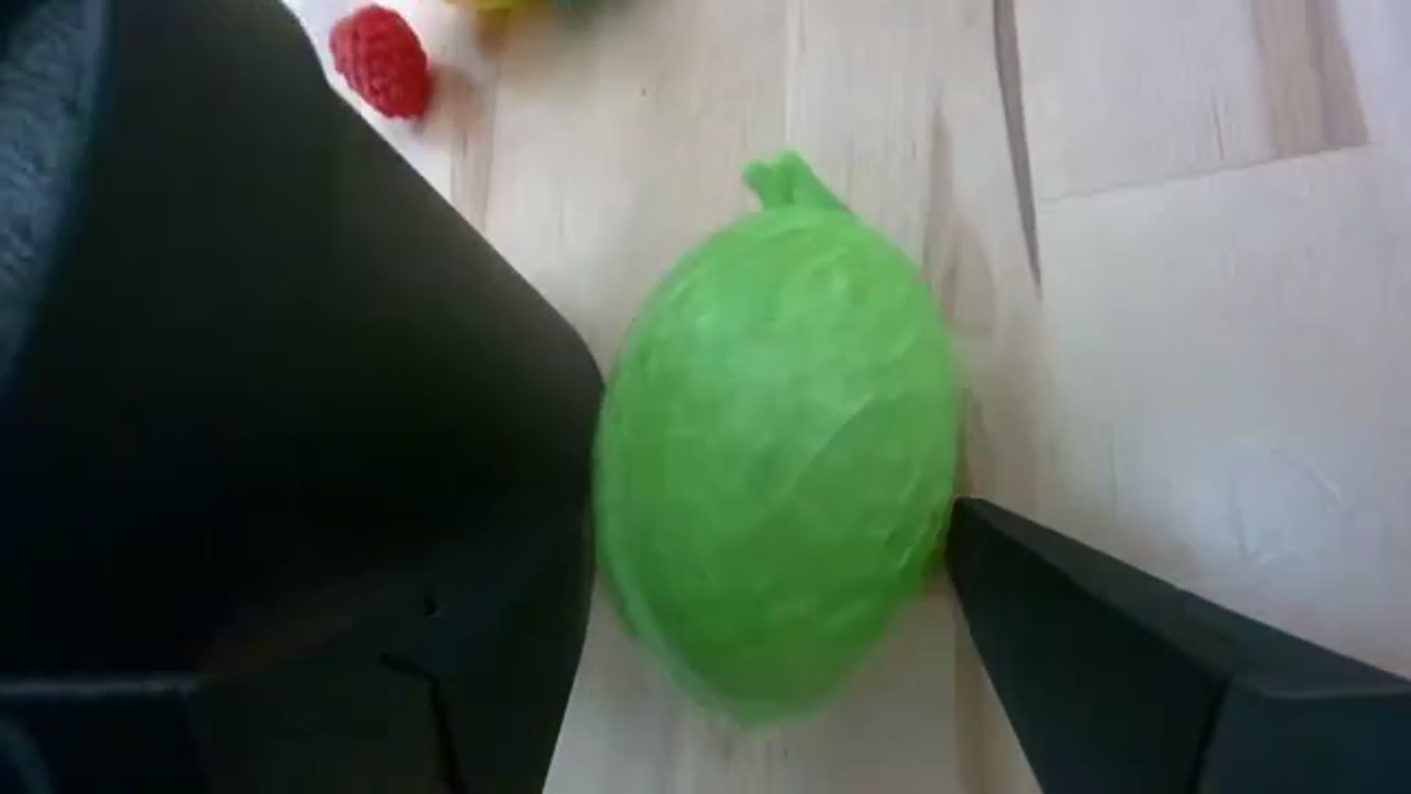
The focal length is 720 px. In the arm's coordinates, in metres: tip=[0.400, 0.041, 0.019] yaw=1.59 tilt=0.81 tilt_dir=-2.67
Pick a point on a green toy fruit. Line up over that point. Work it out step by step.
Green toy fruit: pixel (770, 451)
Spot straight below the gripper: (777, 528)
Error right in the picture ≈ 0.006 m
Error up in the picture ≈ 0.006 m
Picture right, in the arm's axes = (cos(yaw), sin(yaw)) = (cos(1.59), sin(1.59)) = (-0.019, 1.000)
Picture up, in the arm's axes = (-sin(yaw), cos(yaw)) = (-1.000, -0.019)
Move = error right × picture right + error up × picture up = 0.006 × (-0.019, 1.000) + 0.006 × (-1.000, -0.019) = (-0.006, 0.006) m
Target = tip + move = (0.400, 0.041) + (-0.006, 0.006) = (0.394, 0.047) m
Distance to move = √((-0.006)² + 0.006²) = 0.008 m
Lined up to begin with (within 0.02 m)? 0.008 < 0.02, so yes
